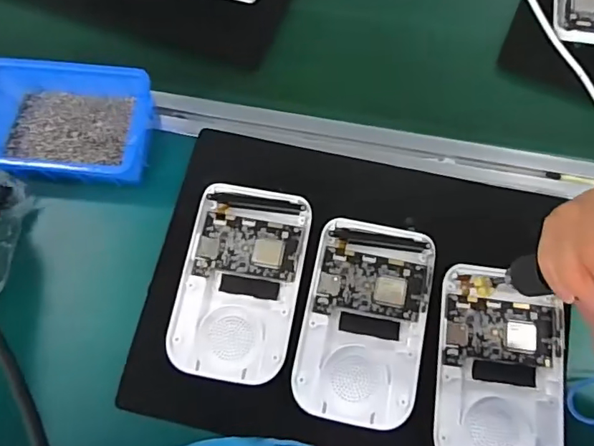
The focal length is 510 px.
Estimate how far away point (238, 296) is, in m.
0.411
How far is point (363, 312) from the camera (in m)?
0.403
